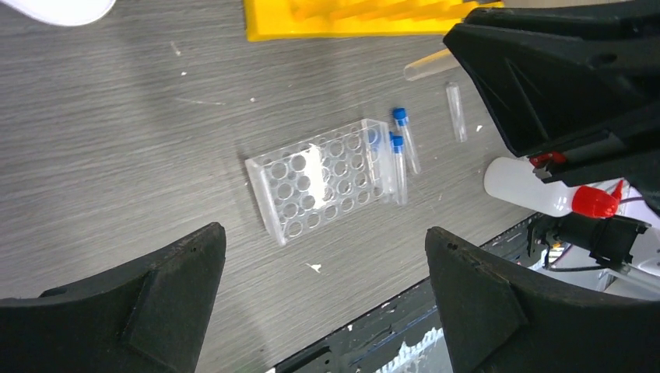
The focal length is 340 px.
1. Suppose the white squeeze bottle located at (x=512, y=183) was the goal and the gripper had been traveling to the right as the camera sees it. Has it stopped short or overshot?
Stopped short
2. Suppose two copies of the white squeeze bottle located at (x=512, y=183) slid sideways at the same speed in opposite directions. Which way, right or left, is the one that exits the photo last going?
Left
